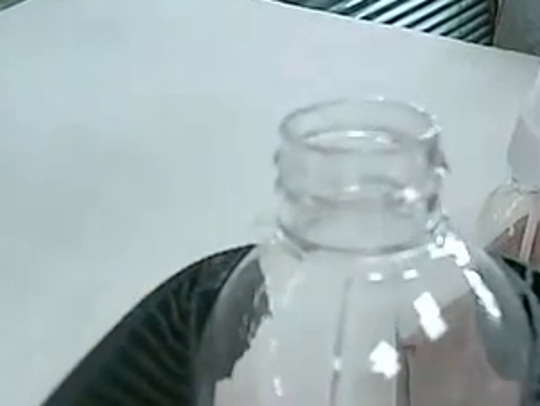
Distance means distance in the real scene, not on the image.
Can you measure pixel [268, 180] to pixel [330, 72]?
~13 centimeters.

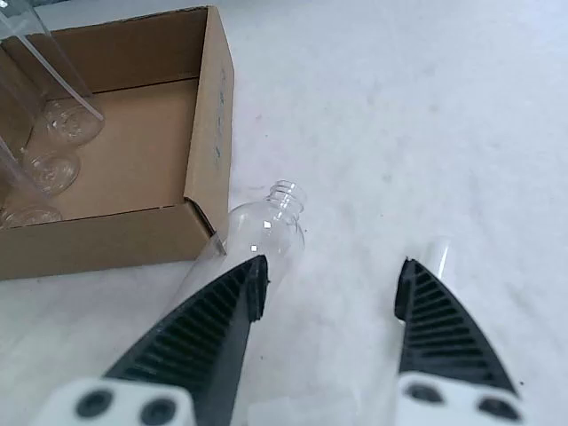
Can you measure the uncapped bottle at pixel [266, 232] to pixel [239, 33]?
~19 centimeters.

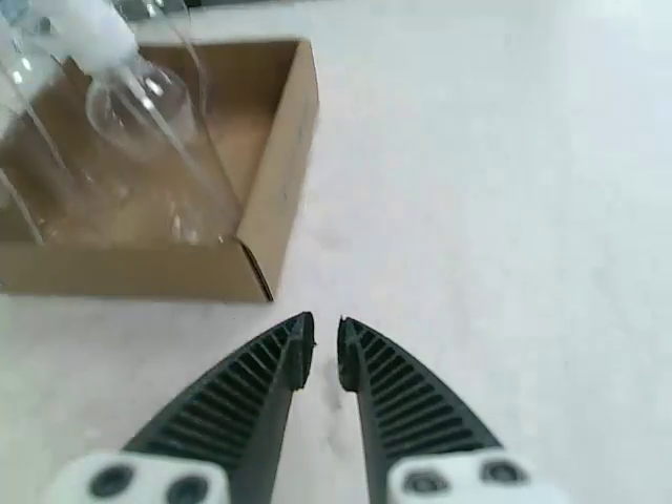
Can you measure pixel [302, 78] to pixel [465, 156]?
~11 centimeters.

